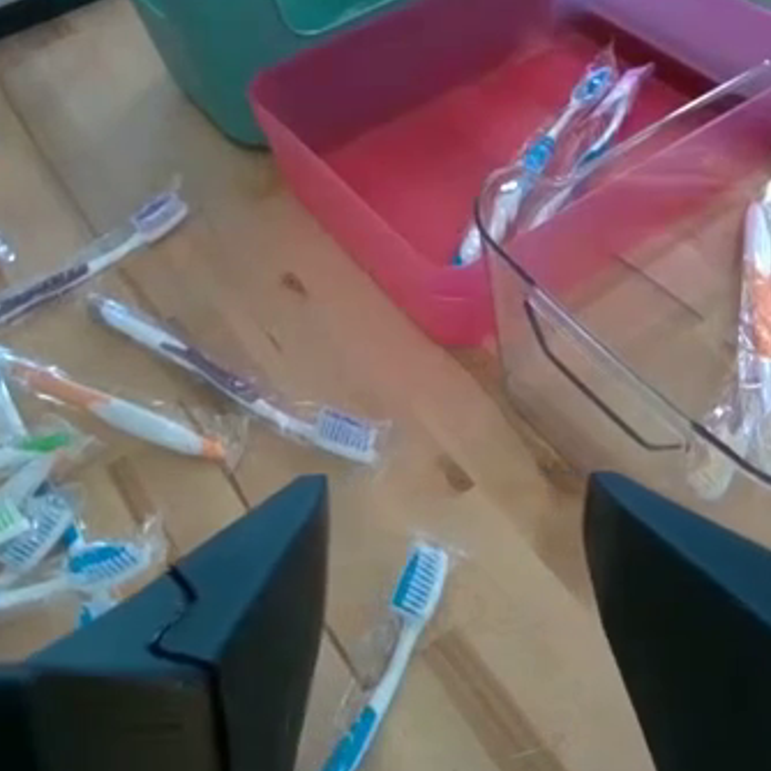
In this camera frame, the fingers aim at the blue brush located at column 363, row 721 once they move down.
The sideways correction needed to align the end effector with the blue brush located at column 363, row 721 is 2.5 cm left.
